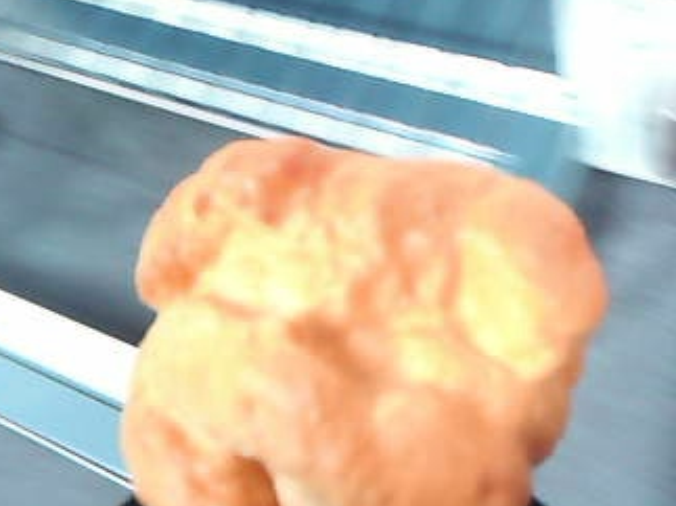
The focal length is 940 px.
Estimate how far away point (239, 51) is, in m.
0.372
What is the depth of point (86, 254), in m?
0.388
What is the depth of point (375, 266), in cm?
9.8
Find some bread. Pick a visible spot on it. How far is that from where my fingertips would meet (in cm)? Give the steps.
Where the fingertips would meet: pixel (334, 495), depth ≈ 12.3 cm
Bread: pixel (363, 354), depth ≈ 9.5 cm
Ahead = object depth - fingertip depth = 9.5 - 12.3 = -2.8 cm
Right of the fingertips ≈ 0.3 cm
Down from the fingertips ≈ -2.1 cm
Total distance = sqrt(ahead^2 + right^2 + down^2) = sqrt((-2.8)^2 + 0.3^2 + (-2.1)^2) = 3.5 cm
